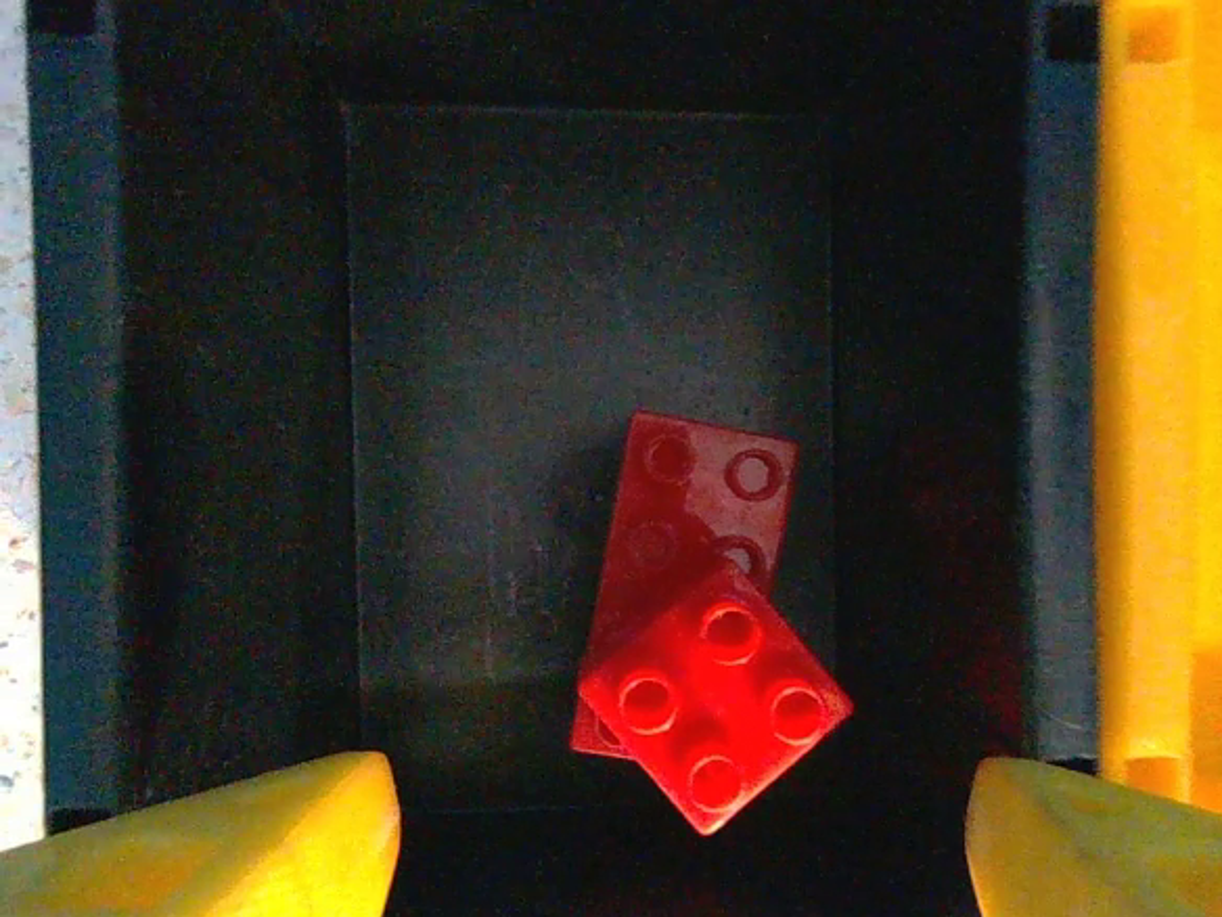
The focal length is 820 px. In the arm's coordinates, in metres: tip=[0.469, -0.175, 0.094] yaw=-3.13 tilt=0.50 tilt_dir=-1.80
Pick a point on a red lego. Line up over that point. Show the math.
Red lego: at (718, 700)
Going straight down, the gripper lands at: (657, 731)
Error right in the picture ≈ 0.010 m
Error up in the picture ≈ 0.004 m
Picture right, in the arm's axes = (cos(yaw), sin(yaw)) = (cos(-3.13), sin(-3.13)) = (-1.000, -0.012)
Picture up, in the arm's axes = (-sin(yaw), cos(yaw)) = (0.012, -1.000)
Move = error right × picture right + error up × picture up = 0.010 × (-1.000, -0.012) + 0.004 × (0.012, -1.000) = (-0.010, -0.004) m
Target = tip + move = (0.469, -0.175) + (-0.010, -0.004) = (0.459, -0.179) m
Length of the move = √((-0.010)² + (-0.004)²) = 0.011 m
Lined up to begin with (within 0.02 m)? 0.011 < 0.02, so yes
